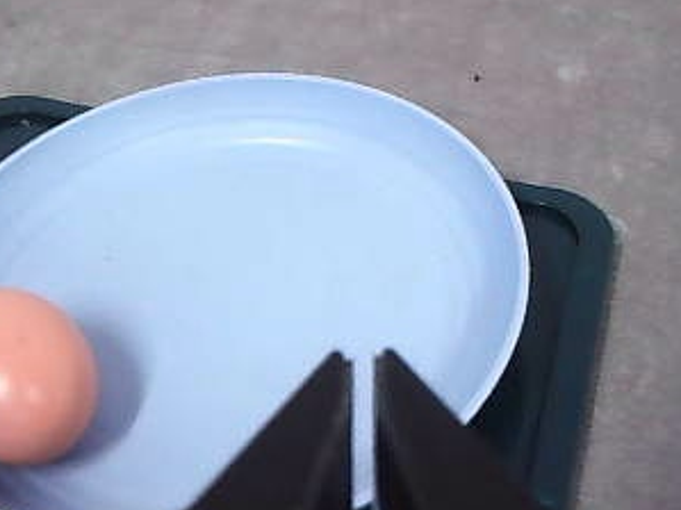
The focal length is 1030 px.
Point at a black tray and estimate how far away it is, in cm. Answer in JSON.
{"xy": [568, 276], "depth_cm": 35.3}
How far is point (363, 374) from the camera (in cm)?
11.6
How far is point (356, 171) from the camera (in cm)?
38.4
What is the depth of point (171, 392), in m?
0.323
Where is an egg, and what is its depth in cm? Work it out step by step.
Pixel: (12, 374)
Edge pixels: (12, 290), (12, 465)
Span in pixels = 465 - 290 = 175 px
Real span ≈ 4.9 cm
Distance = focal length × real span / span in pixels = 1030 × 4.9 / 175 = 28.8 cm
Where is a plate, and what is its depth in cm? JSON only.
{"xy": [292, 183], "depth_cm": 38.4}
